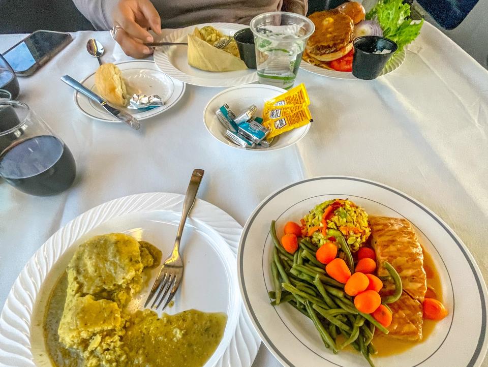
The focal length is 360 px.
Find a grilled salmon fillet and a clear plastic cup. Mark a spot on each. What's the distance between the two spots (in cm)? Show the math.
Grilled salmon fillet: at (399, 252), depth: about 34.8 cm
Clear plastic cup: at (280, 46), depth: about 50.7 cm
Offset in the image plane: about 28.2 cm
Depth offset = 50.7 - 34.8 = 15.9 cm
Straight-line distance = sqrt(offset in the image plane^2 + depth offset^2) = sqrt(28.2^2 + 15.9^2) = 32.4 cm
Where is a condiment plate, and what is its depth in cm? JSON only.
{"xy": [136, 84], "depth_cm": 56.5}
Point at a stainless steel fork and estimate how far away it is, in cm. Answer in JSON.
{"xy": [174, 257], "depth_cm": 37.1}
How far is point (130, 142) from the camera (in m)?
0.487
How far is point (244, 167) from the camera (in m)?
0.457
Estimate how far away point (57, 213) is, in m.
0.409
